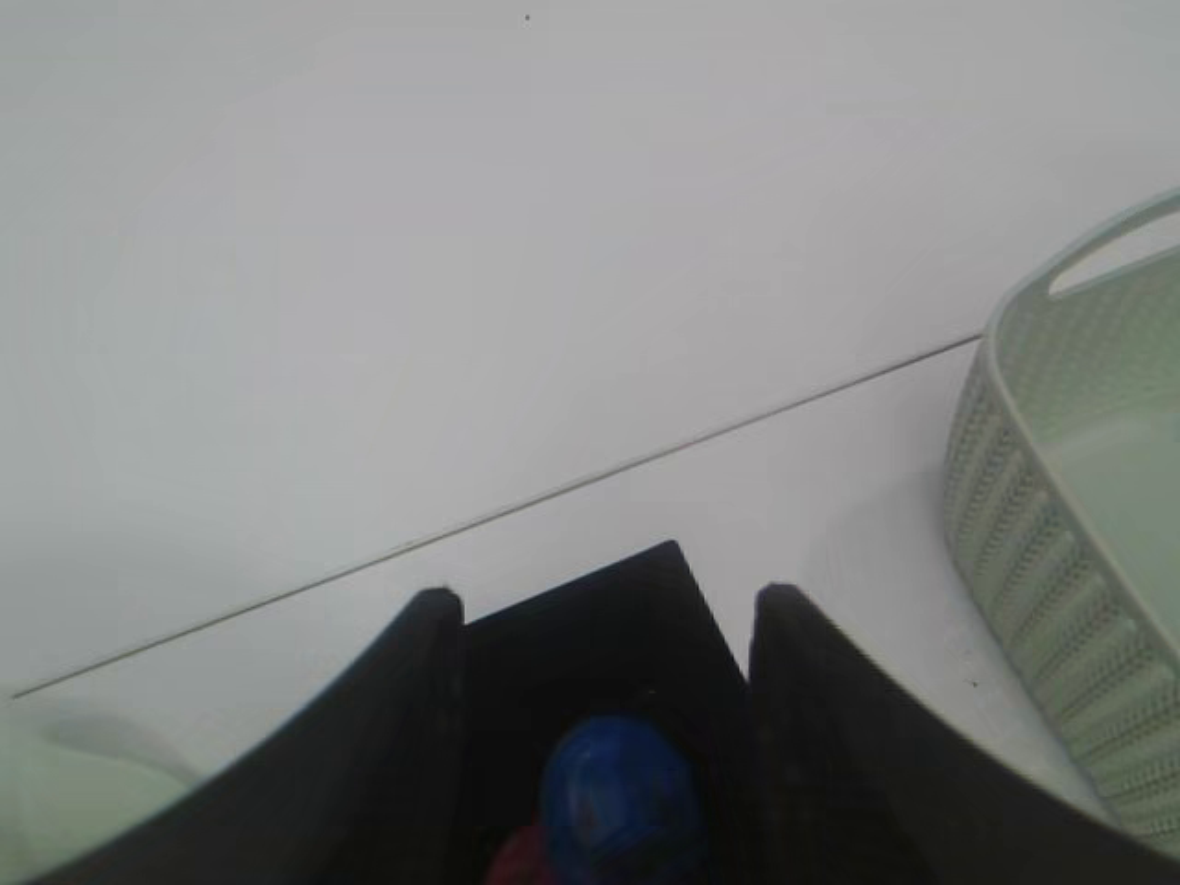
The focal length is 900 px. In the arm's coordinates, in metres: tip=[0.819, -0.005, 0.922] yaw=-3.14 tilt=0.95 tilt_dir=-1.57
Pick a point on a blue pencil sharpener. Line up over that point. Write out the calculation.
Blue pencil sharpener: pixel (622, 802)
Spot straight below the gripper: (603, 811)
Error right in the picture ≈ 0.004 m
Error up in the picture ≈ 0.002 m
Picture right, in the arm's axes = (cos(yaw), sin(yaw)) = (cos(-3.14), sin(-3.14)) = (-1.000, -0.002)
Picture up, in the arm's axes = (-sin(yaw), cos(yaw)) = (0.002, -1.000)
Move = error right × picture right + error up × picture up = 0.004 × (-1.000, -0.002) + 0.002 × (0.002, -1.000) = (-0.004, -0.002) m
New position = tip + move = (0.819, -0.005) + (-0.004, -0.002) = (0.815, -0.007) m
Distance to move = √((-0.004)² + (-0.002)²) = 0.004 m
Lined up already (within 0.02 m)? 0.004 < 0.02, so yes
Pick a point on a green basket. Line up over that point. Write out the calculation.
Green basket: pixel (1070, 555)
Spot straight below the gripper: (603, 811)
Error right in the picture ≈ 0.109 m
Error up in the picture ≈ 0.051 m
Picture right, in the arm's axes = (cos(yaw), sin(yaw)) = (cos(-3.14), sin(-3.14)) = (-1.000, -0.002)
Picture up, in the arm's axes = (-sin(yaw), cos(yaw)) = (0.002, -1.000)
Move = error right × picture right + error up × picture up = 0.109 × (-1.000, -0.002) + 0.051 × (0.002, -1.000) = (-0.109, -0.051) m
New position = tip + move = (0.819, -0.005) + (-0.109, -0.051) = (0.710, -0.056) m
Distance to move = √((-0.109)² + (-0.051)²) = 0.120 m
Lined up already (within 0.02 m)? 0.120 ≥ 0.02, so no
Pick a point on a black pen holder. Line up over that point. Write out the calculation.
Black pen holder: pixel (609, 637)
Spot straight below the gripper: (603, 811)
Error right in the picture ≈ 0.001 m
Error up in the picture ≈ 0.030 m
Picture right, in the arm's axes = (cos(yaw), sin(yaw)) = (cos(-3.14), sin(-3.14)) = (-1.000, -0.002)
Picture up, in the arm's axes = (-sin(yaw), cos(yaw)) = (0.002, -1.000)
Move = error right × picture right + error up × picture up = 0.001 × (-1.000, -0.002) + 0.030 × (0.002, -1.000) = (-0.001, -0.030) m
New position = tip + move = (0.819, -0.005) + (-0.001, -0.030) = (0.818, -0.035) m
Distance to move = √((-0.001)² + (-0.030)²) = 0.030 m
Lined up already (within 0.02 m)? 0.030 ≥ 0.02, so no
